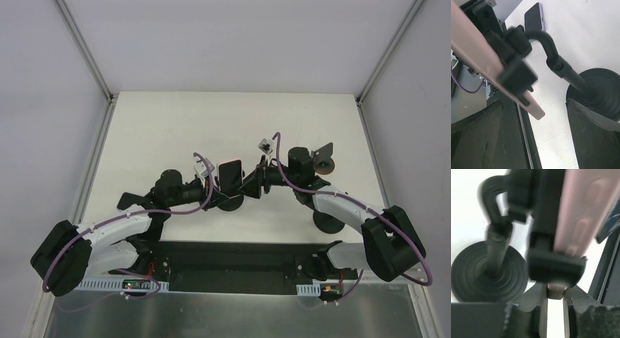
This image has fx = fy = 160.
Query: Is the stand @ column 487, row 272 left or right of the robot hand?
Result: left
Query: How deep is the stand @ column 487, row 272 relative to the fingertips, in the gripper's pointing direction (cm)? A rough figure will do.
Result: about 5 cm
